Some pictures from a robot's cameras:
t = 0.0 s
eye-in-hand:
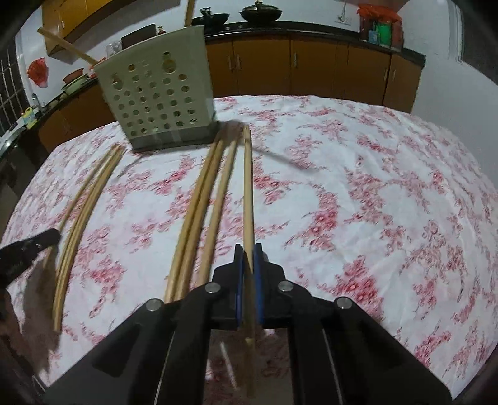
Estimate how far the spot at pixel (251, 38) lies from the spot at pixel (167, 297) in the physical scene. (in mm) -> 1362 millimetres
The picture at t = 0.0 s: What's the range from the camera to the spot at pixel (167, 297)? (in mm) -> 112 millimetres
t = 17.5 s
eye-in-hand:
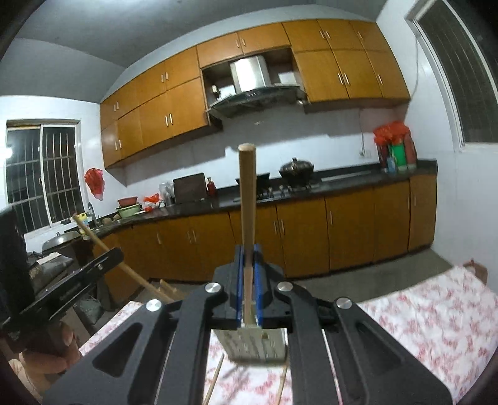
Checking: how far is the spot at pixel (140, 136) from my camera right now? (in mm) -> 1772 millimetres
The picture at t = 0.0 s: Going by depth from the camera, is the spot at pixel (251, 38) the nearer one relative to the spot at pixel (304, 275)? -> nope
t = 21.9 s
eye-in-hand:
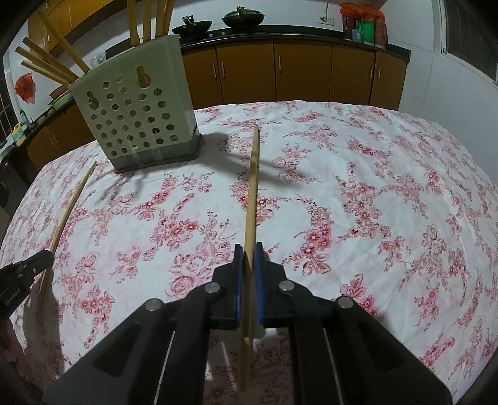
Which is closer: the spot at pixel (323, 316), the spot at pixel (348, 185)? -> the spot at pixel (323, 316)
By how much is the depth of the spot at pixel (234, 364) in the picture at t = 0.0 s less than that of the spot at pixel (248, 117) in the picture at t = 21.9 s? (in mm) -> 185 millimetres
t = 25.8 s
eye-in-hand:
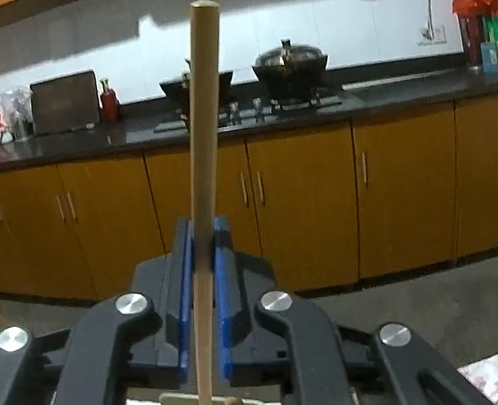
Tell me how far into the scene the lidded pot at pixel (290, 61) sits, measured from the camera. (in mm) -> 1371 millimetres
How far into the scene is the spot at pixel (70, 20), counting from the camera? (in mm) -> 1710 millimetres
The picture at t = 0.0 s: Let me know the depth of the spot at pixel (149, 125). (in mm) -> 203 millimetres
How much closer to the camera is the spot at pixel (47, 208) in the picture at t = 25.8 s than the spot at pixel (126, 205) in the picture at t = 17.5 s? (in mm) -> 627 millimetres
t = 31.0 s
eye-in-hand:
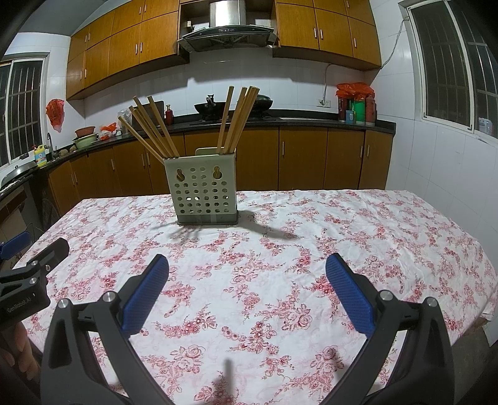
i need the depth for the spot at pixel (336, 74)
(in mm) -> 1615 millimetres
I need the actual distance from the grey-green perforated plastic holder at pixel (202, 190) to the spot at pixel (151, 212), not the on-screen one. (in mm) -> 180 millimetres
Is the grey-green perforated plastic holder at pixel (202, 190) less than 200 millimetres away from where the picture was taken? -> nope
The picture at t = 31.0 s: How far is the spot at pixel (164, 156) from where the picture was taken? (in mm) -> 315 millimetres
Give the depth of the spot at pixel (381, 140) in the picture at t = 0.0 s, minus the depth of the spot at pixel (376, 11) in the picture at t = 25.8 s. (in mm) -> -1417 millimetres
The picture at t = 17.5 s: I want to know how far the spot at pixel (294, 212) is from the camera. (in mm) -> 1406 millimetres
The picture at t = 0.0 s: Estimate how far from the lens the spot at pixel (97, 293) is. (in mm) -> 112 millimetres
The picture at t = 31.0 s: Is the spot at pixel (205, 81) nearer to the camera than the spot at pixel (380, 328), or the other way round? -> the spot at pixel (380, 328)
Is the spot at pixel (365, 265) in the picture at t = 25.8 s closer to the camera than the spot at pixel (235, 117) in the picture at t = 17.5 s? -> yep
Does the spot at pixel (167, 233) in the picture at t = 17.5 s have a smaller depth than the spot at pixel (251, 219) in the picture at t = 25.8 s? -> nope
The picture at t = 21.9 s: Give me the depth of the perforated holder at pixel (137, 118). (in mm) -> 165 millimetres
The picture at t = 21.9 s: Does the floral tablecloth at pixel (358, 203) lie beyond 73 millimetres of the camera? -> yep
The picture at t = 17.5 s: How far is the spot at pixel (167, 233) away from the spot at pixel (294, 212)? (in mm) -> 1158 millimetres
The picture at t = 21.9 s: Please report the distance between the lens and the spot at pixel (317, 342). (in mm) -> 48 millimetres
